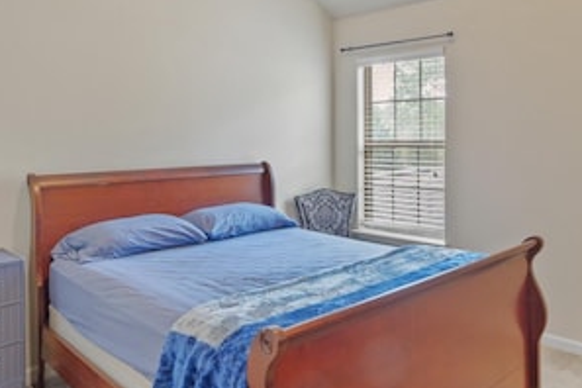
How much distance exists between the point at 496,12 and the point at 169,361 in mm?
2934

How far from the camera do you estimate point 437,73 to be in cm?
402

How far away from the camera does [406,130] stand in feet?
14.1

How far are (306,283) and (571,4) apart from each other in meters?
2.35

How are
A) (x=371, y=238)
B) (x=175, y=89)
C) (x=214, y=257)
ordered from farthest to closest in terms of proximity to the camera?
(x=371, y=238)
(x=175, y=89)
(x=214, y=257)

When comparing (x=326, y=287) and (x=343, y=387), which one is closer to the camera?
(x=343, y=387)

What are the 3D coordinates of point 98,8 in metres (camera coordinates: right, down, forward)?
(-1.15, -1.15, 3.42)

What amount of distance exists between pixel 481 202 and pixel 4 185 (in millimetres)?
2925

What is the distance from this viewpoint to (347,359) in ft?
5.83

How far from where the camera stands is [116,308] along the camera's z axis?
250cm

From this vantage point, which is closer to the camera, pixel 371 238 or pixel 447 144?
pixel 447 144

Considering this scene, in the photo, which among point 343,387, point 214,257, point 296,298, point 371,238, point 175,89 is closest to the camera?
point 343,387

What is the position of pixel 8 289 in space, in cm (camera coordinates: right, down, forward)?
(-130, 43, 287)

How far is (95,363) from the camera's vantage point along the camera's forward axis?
9.01ft

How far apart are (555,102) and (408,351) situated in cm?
210

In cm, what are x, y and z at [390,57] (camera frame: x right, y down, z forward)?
(82, -110, 423)

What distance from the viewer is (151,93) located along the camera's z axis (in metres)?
3.70

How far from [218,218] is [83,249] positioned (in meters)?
0.79

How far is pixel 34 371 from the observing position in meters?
3.36

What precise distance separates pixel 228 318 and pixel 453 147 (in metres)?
2.47

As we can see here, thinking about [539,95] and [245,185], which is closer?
[539,95]

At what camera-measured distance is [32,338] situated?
3.37 meters

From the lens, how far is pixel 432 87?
160 inches
